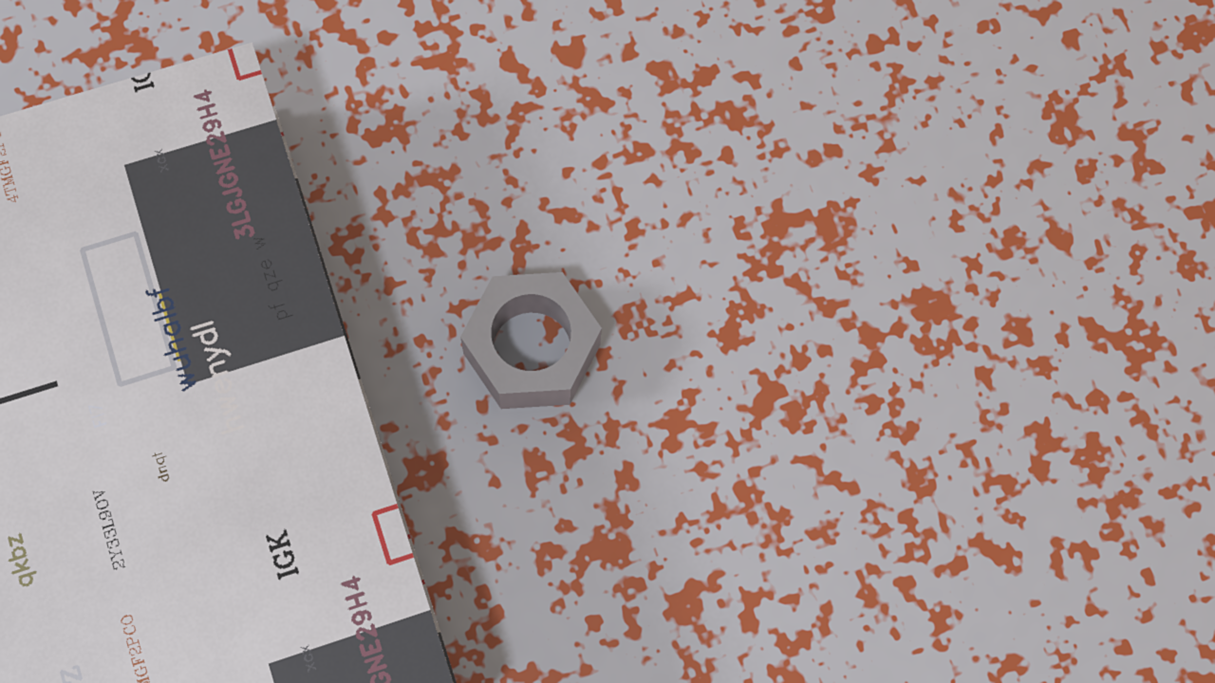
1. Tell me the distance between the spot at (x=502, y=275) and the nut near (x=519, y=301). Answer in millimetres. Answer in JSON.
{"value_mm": 14}
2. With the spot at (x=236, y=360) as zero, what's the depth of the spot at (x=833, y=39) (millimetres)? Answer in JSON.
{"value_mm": 61}
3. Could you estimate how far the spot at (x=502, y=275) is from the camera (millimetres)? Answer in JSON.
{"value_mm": 414}
